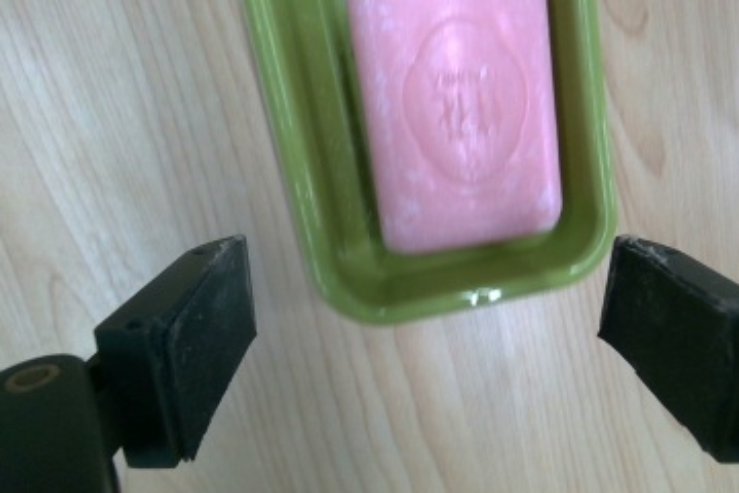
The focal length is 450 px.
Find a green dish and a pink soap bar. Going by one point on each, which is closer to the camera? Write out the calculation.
Green dish: at (384, 286), depth ≈ 13.2 cm
Pink soap bar: at (454, 64), depth ≈ 10.9 cm
Compare the depths: 10.9 < 13.2
Closer: pink soap bar
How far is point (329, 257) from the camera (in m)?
0.123
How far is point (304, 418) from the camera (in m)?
0.168
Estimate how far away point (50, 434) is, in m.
0.050
